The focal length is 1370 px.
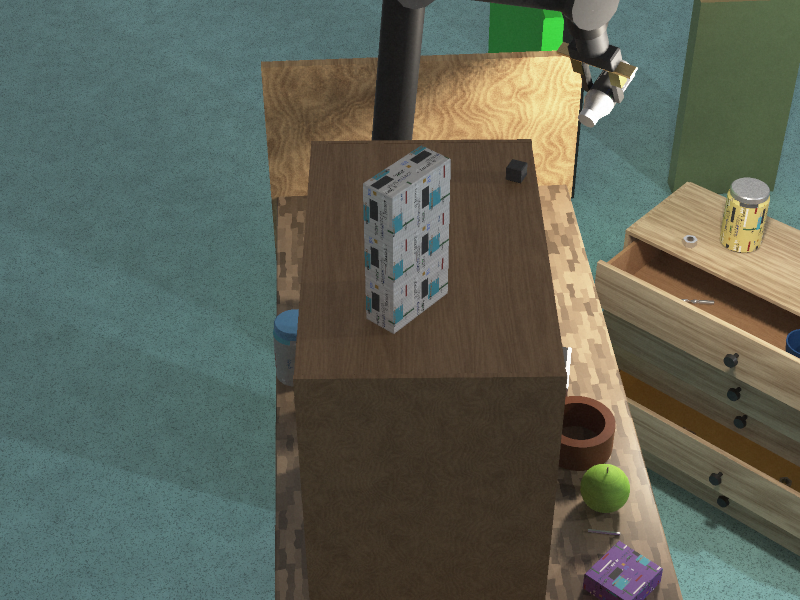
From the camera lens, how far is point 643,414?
2.964 metres

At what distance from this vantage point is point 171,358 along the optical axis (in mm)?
3453

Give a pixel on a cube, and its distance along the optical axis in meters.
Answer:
(516,171), 1.565 meters

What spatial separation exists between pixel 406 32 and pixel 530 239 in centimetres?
52.6

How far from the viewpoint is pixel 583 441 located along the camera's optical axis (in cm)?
193.8

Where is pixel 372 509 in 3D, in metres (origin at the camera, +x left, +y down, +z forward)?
(0.029, 0.221, 1.441)

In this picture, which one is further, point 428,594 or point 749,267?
point 749,267

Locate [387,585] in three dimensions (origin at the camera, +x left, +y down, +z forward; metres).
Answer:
(0.014, 0.317, 1.521)

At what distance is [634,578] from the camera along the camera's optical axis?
1.773m

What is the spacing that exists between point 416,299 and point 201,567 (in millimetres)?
1720

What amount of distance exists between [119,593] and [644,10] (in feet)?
9.717

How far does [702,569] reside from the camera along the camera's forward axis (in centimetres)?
292.5

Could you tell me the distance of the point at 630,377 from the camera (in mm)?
3148

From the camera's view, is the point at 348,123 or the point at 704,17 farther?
the point at 704,17

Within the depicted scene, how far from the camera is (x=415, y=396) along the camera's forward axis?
133.7 centimetres

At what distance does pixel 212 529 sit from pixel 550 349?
1816 mm

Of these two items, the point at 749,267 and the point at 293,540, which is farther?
the point at 749,267

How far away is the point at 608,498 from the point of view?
73.16 inches
